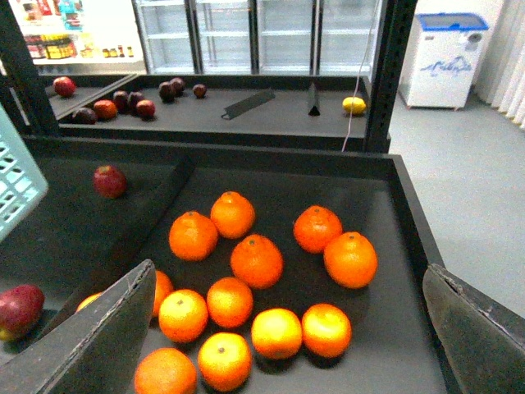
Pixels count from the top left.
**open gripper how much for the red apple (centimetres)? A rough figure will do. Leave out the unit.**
8

